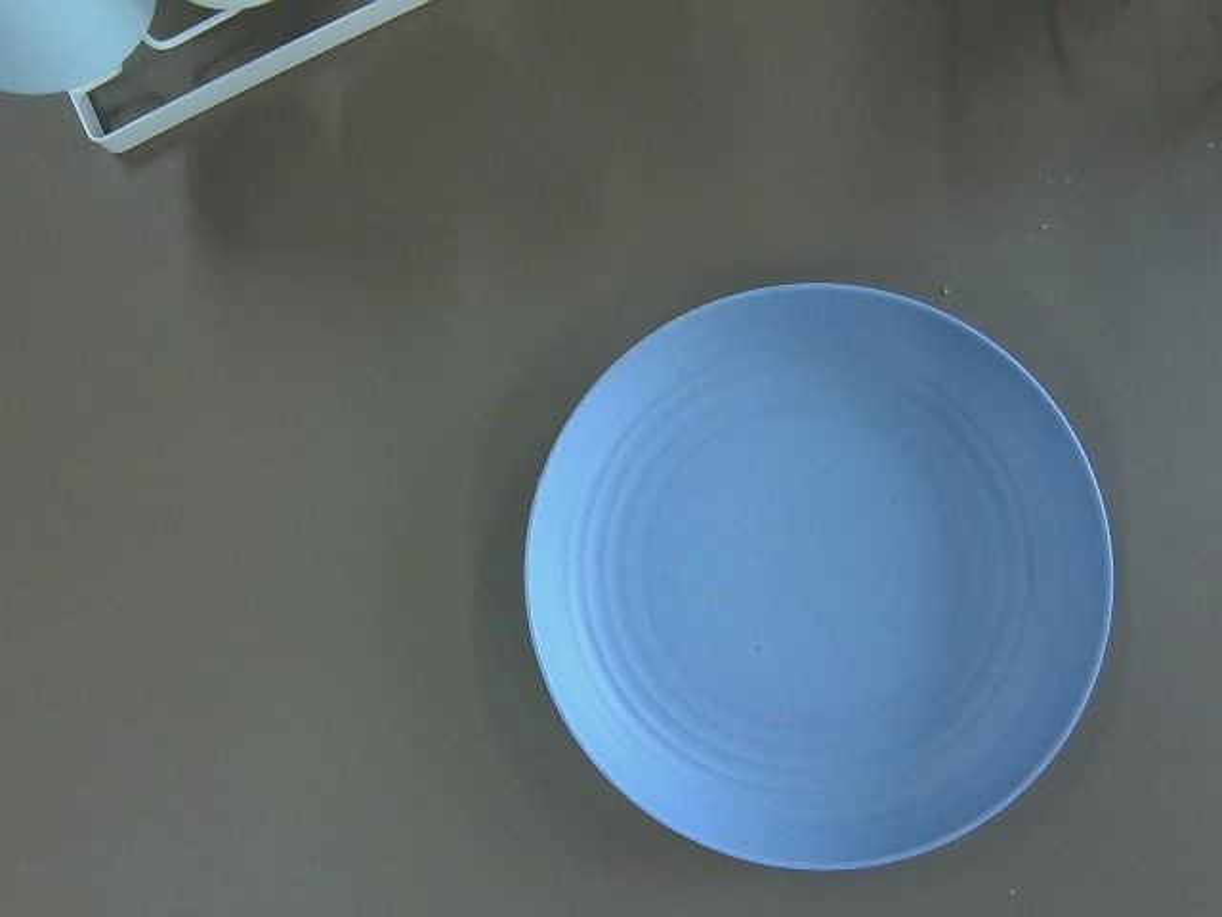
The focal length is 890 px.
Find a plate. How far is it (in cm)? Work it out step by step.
Location: (821, 545)
Endpoints: (526, 576), (1112, 576)
Apparent size = 1112 - 526 = 586 px
Real size ≈ 22.9 cm
Distance from the camera = focal length × real size / apparent size = 890 × 22.9 / 586 = 34.8 cm
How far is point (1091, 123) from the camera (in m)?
0.372
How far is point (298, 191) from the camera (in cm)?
38.7
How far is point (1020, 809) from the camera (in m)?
0.365
